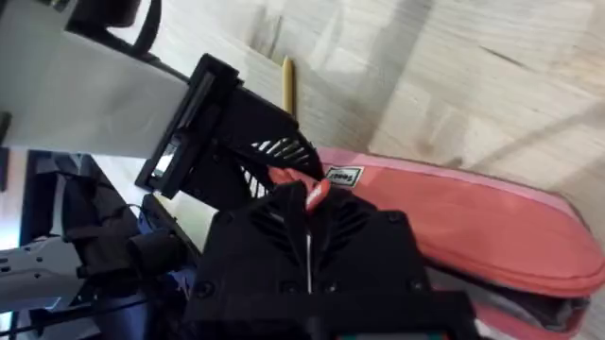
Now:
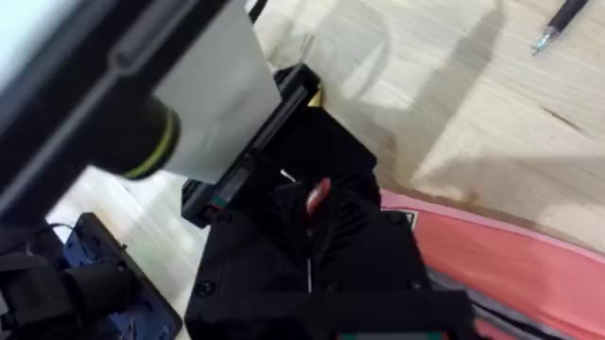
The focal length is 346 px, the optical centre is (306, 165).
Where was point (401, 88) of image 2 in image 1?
[355, 52]
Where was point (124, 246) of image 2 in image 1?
[175, 219]
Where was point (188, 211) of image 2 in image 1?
[139, 180]
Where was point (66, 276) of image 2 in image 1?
[130, 242]
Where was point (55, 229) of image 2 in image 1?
[130, 208]
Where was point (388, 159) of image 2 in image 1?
[351, 121]
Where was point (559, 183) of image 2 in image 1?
[504, 124]
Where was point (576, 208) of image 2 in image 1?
[522, 147]
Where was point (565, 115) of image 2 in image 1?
[505, 52]
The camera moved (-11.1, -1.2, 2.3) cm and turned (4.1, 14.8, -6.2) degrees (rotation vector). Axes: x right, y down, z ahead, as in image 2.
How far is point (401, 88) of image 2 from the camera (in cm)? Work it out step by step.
Same point in image 1: (355, 52)
Lens distortion: small
Without the rotation = (355, 52) rotated by (-4.1, -14.8, 6.2) degrees = (275, 81)
Disparity in x = 275 - 401 = -126 px
Pixels from centre = 275 - 306 = -31 px
Depth = (focal length · move right - pixels from centre · move ahead) / disparity = (346 · (-11.1) - (-31) · 2.3) / (-126) = (-3840.6 - (-71.3)) / (-126) = -3769.3 / (-126) = 29.9 cm
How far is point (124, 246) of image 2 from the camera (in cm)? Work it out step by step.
Same point in image 1: (175, 219)
Lens distortion: small
Without the rotation = (175, 219) rotated by (-4.1, -14.8, 6.2) degrees = (48, 233)
Disparity in x = 48 - 124 = -76 px
Pixels from centre = 48 - 306 = -258 px
Depth = (focal length · move right - pixels from centre · move ahead) / disparity = (346 · (-11.1) - (-258) · 2.3) / (-76) = (-3840.6 - (-593.4)) / (-76) = -3247.2 / (-76) = 42.7 cm
